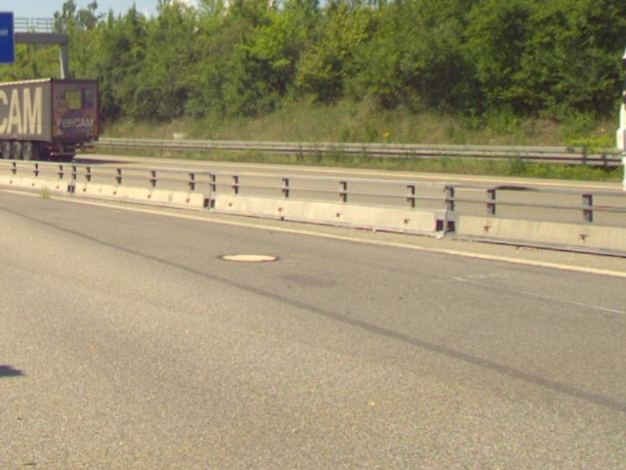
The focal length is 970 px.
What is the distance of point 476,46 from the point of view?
42.0 metres

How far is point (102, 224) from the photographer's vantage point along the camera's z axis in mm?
16379

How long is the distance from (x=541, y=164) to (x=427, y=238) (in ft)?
67.8

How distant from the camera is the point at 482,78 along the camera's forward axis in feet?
139

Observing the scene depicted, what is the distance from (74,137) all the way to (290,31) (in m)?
17.0

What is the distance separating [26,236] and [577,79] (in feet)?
96.7

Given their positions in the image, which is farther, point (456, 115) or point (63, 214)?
point (456, 115)

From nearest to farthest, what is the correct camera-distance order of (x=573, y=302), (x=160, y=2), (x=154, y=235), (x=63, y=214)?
(x=573, y=302), (x=154, y=235), (x=63, y=214), (x=160, y=2)

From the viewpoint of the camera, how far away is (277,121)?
52.0 m

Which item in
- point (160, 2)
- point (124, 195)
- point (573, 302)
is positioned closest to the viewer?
point (573, 302)

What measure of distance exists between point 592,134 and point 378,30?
46.6 ft

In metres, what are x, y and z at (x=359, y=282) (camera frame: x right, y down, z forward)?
(0.41, 0.44, 10.01)

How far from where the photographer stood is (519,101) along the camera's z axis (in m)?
42.1

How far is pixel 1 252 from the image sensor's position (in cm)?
1186

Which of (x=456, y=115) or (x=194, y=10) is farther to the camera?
(x=194, y=10)

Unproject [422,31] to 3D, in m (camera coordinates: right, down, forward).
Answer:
(4.58, -8.57, 44.25)

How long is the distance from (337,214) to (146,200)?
5985mm

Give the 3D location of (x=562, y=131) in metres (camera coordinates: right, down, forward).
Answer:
(8.83, -3.82, 39.32)

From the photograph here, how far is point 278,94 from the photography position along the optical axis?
5463 centimetres

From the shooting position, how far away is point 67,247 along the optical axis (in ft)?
40.9

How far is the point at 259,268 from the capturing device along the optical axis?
431 inches

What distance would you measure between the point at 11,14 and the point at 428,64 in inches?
1251

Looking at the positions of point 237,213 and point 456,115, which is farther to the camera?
point 456,115
